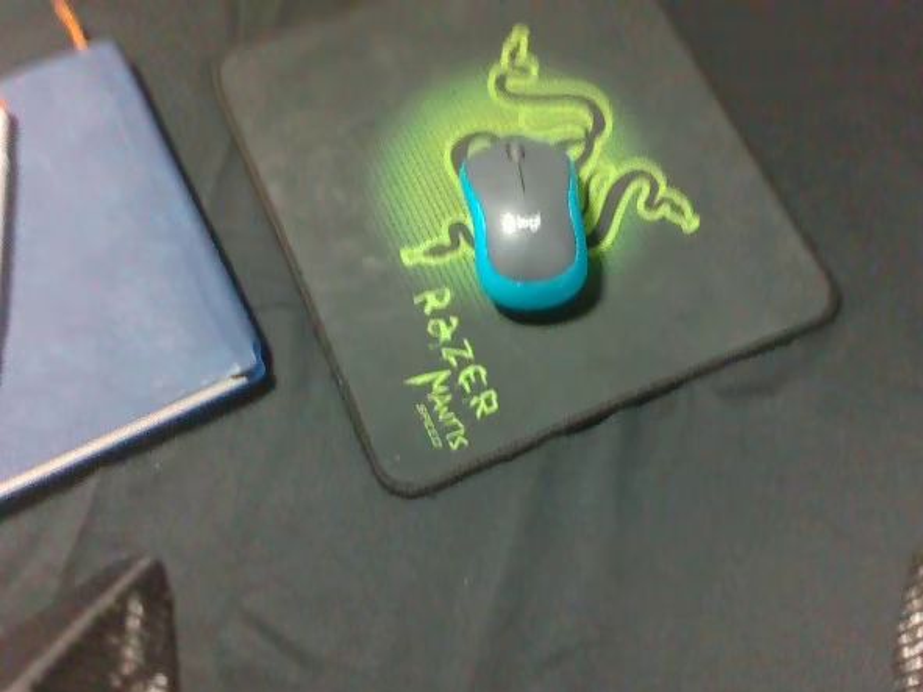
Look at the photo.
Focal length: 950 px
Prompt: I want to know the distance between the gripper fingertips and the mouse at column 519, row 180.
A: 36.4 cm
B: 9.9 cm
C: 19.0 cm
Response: A

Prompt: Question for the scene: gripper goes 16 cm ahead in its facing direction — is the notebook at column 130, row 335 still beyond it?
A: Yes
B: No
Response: A

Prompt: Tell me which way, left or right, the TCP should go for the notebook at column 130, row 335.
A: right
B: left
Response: B

